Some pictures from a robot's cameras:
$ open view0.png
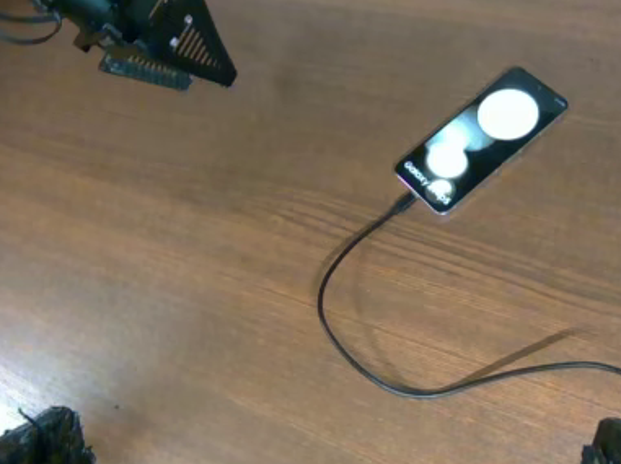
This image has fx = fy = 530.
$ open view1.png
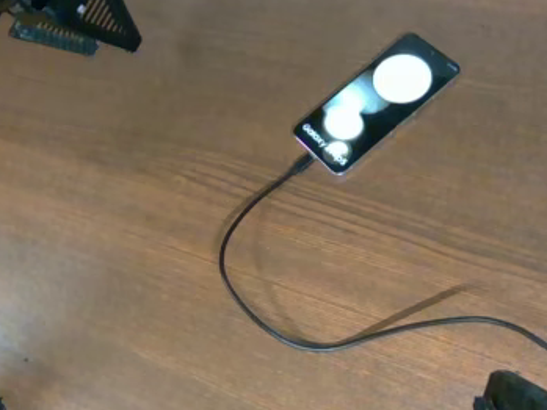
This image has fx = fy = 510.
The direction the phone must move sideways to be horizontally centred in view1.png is left.
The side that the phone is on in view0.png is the right.
